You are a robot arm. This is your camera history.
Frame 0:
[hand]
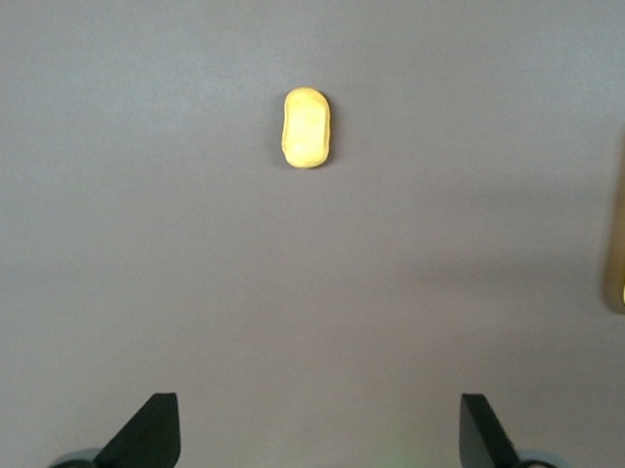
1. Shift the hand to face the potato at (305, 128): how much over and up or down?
0.041 m to the left; 0.162 m up
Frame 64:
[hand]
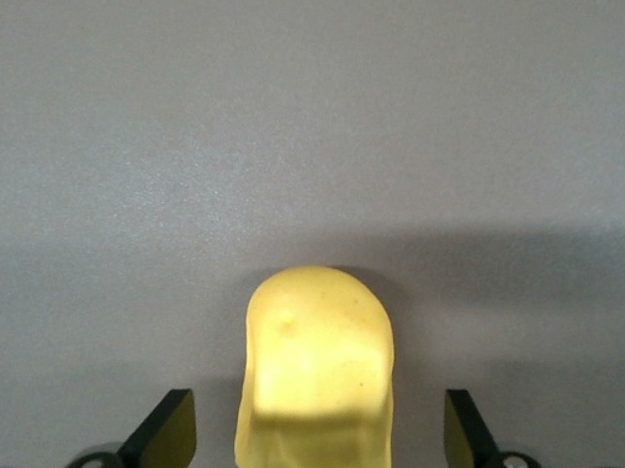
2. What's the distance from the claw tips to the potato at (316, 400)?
0.020 m
